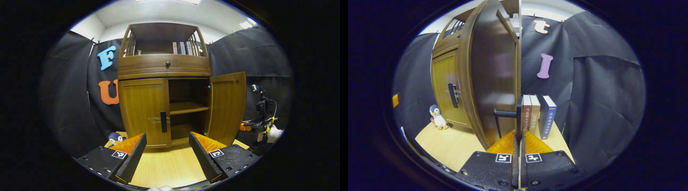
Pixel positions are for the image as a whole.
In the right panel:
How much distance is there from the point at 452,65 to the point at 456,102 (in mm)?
212

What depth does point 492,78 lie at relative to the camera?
0.439 feet

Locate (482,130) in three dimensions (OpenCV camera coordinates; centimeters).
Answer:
(-5.2, 5.4, 10.5)

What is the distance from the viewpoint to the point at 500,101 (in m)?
0.17

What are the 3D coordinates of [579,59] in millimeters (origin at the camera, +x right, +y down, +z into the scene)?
(602, -422, 588)

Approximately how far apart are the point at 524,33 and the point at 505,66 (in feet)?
2.73

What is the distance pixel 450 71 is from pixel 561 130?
140.7cm

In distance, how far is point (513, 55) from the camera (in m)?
0.24

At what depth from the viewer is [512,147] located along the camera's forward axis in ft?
0.28

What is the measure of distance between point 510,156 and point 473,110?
0.07 metres

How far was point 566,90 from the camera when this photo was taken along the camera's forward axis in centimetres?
85.6

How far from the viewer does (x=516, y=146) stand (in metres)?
0.09

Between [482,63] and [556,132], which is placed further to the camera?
[556,132]

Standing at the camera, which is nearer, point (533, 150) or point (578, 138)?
point (533, 150)

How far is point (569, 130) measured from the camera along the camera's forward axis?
863 millimetres

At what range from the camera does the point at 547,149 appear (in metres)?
0.08

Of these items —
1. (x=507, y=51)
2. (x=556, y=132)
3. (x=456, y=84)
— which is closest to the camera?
(x=507, y=51)
